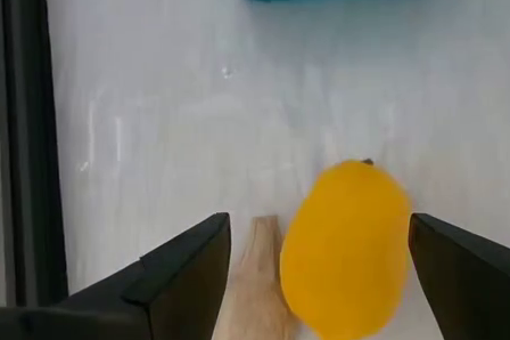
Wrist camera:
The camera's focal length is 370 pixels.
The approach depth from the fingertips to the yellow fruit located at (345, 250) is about 1.4 centimeters.
